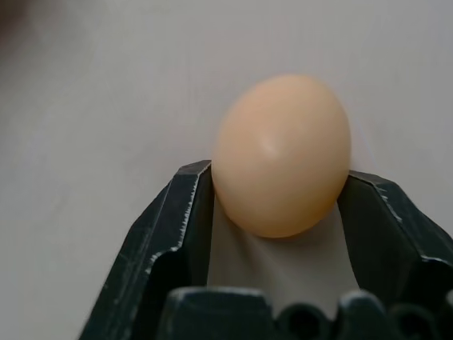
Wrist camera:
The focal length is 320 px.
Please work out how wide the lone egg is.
around 3.8 centimeters
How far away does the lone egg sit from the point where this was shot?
around 7.8 centimeters
